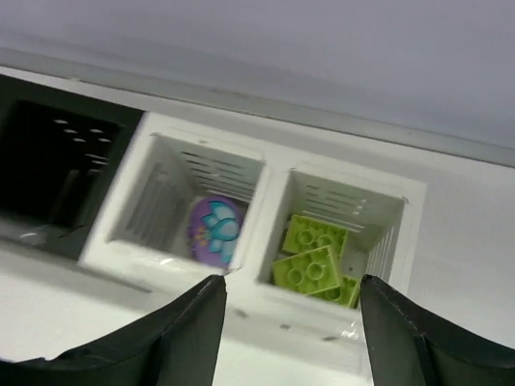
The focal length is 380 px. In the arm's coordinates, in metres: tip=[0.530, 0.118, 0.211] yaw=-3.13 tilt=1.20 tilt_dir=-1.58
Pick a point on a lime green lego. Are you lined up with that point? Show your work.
Lime green lego: pixel (310, 272)
Spot straight below the gripper: (288, 309)
Error right in the image ≈ 0.017 m
Error up in the image ≈ 0.038 m
Image right, in the arm's axes = (cos(yaw), sin(yaw)) = (cos(-3.13), sin(-3.13)) = (-1.000, -0.012)
Image up, in the arm's axes = (-sin(yaw), cos(yaw)) = (0.012, -1.000)
Move = error right * image right + error up * image up = 0.017 * (-1.000, -0.012) + 0.038 * (0.012, -1.000) = (-0.017, -0.038) m
New position = tip + move = (0.530, 0.118) + (-0.017, -0.038) = (0.513, 0.080) m
Length of the move = sqrt((-0.017)^2 + (-0.038)^2) = 0.042 m
Lined up (within 0.02 m)? 0.042 >= 0.02, so no
